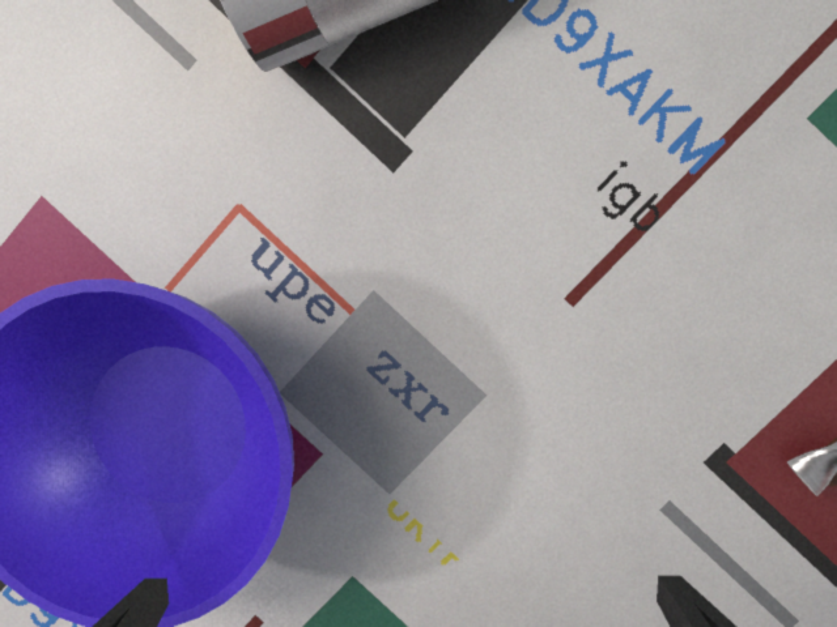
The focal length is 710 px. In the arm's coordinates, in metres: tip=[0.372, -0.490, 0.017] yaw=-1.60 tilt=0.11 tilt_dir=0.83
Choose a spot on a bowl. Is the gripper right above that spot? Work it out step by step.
Bowl: pixel (135, 451)
Where the gripper would land: (441, 421)
Error right in the picture ≈ -0.090 m
Error up in the picture ≈ -0.011 m
Picture right, in the arm's axes = (cos(yaw), sin(yaw)) = (cos(-1.60), sin(-1.60)) = (-0.029, -1.000)
Picture up, in the arm's axes = (-sin(yaw), cos(yaw)) = (1.000, -0.029)
Move = error right × picture right + error up × picture up = -0.090 × (-0.029, -1.000) + (-0.011) × (1.000, -0.029) = (-0.008, 0.090) m
Target = tip + move = (0.372, -0.490) + (-0.008, 0.090) = (0.364, -0.400) m
Length of the move = √((-0.008)² + 0.090²) = 0.090 m
Lined up (within 0.02 m)? 0.090 ≥ 0.02, so no
